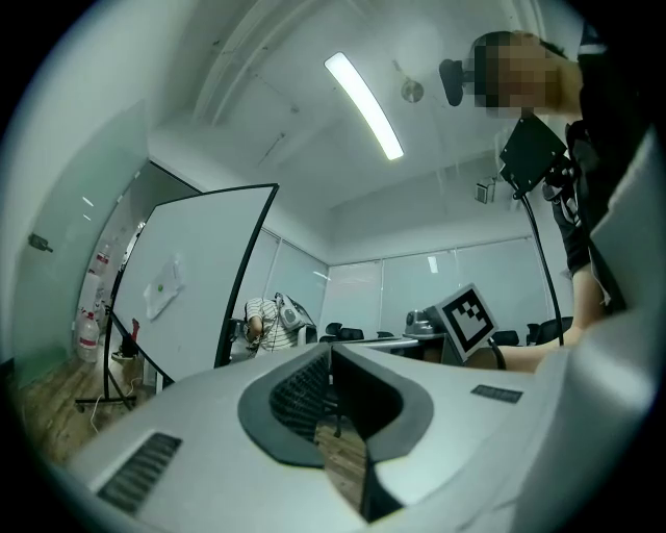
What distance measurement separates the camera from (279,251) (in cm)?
238.5

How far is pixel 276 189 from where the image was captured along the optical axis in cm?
57.9

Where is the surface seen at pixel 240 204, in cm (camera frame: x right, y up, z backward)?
(-37.9, 25.4, -57.8)

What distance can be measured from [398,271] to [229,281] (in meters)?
2.30

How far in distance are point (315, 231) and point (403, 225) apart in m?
1.62

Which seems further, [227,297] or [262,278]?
[262,278]

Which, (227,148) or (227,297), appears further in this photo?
(227,148)

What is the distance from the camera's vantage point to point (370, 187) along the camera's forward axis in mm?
2774

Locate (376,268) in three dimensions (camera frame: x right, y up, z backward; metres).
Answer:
(0.736, -0.044, -2.560)

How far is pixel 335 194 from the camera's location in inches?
119.97

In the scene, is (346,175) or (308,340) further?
(346,175)

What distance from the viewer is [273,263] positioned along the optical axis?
2.29 metres

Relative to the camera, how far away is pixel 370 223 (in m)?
2.87

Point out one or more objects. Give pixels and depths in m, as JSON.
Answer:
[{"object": "whiteboard", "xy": [198, 280], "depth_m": 0.463}]

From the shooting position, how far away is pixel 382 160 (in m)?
2.19

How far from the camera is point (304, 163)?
243.1 centimetres

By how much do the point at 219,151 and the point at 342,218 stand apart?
8.468 feet

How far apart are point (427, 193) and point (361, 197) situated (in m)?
1.30
